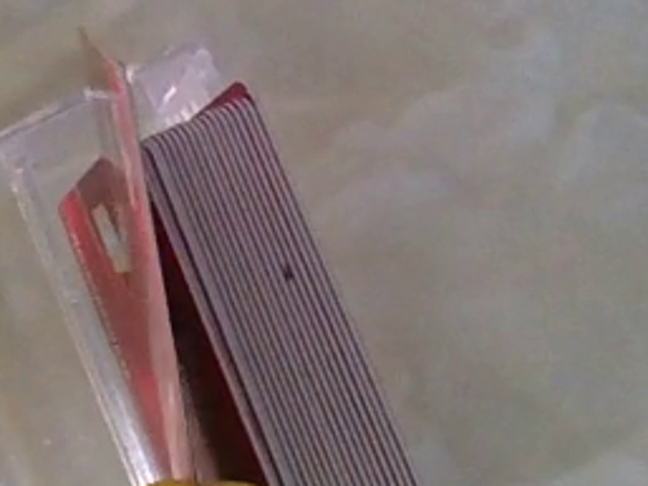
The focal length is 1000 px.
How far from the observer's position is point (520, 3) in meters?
0.200

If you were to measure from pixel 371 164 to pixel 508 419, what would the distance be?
5.7 centimetres

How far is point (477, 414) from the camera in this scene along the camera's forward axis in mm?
205

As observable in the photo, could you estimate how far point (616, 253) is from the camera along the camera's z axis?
0.202 metres

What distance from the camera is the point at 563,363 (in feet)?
0.667

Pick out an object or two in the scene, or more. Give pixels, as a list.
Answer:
- single card (119,255)

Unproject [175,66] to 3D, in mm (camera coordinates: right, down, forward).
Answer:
(-31, -36, 201)

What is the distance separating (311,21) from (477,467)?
9.5cm

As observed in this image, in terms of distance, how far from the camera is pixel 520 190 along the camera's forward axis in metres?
0.202

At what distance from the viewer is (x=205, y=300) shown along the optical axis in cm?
12.5

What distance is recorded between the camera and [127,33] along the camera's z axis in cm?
20.3

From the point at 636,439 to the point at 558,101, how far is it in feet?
0.219

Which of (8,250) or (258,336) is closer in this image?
(258,336)

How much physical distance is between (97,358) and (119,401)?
1.0 cm

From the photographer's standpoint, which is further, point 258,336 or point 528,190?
point 528,190

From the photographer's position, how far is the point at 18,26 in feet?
0.670

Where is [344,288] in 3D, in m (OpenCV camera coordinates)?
(0.004, 0.009, 0.204)
